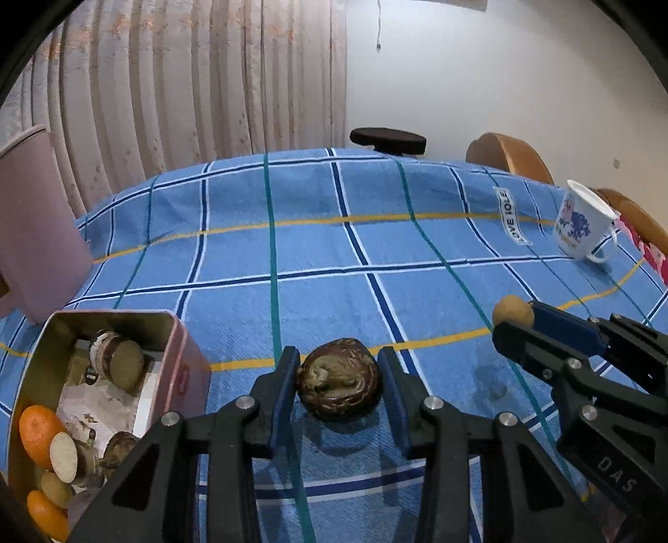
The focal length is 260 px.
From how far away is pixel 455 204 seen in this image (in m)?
0.278

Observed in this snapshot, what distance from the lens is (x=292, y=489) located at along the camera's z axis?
0.310 feet

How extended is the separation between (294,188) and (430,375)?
22.6cm

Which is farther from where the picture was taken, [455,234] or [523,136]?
[523,136]

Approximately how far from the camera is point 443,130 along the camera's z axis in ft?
6.324

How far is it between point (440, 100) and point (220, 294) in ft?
8.299

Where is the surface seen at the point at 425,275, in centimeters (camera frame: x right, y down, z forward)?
(7.5, -1.0, 21.0)

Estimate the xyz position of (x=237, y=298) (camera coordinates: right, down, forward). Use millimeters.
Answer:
(-76, 8, 186)

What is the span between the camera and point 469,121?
176.5 centimetres

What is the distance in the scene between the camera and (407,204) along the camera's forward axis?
0.899 feet

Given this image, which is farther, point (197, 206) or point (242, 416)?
point (197, 206)

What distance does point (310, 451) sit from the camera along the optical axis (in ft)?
0.362

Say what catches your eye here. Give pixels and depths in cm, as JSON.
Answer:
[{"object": "tin", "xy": [178, 329], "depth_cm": 11.1}, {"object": "brown fruit", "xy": [339, 378], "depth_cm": 9.8}]

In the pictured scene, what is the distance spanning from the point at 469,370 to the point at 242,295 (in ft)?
0.562

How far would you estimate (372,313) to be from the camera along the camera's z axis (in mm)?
179

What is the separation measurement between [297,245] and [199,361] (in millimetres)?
142

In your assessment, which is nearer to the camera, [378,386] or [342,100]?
[378,386]

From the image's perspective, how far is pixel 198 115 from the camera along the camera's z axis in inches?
32.48
